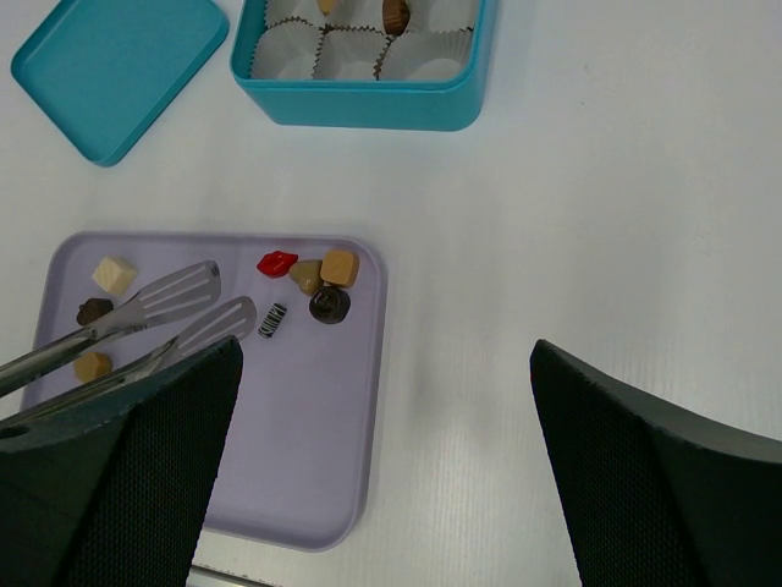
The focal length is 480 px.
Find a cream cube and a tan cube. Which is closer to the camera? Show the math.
Cream cube: pixel (115, 274), depth ≈ 39.3 cm
Tan cube: pixel (340, 263), depth ≈ 34.9 cm
Compare the depths: 34.9 < 39.3
Closer to the camera: tan cube
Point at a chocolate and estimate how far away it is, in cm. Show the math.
Pixel: (330, 305)
Endpoints: (321, 321), (338, 288)
Apparent span = √((338 - 321)² + (321 - 288)²) = 37 px
Real span ≈ 2.6 cm
Depth = focal length × real span / apparent span = 480 × 2.6 / 37 = 33.7 cm
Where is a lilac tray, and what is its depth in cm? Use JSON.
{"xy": [295, 467], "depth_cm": 34.2}
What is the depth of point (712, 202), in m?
0.307
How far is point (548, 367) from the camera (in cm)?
13.5
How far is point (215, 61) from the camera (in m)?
0.429
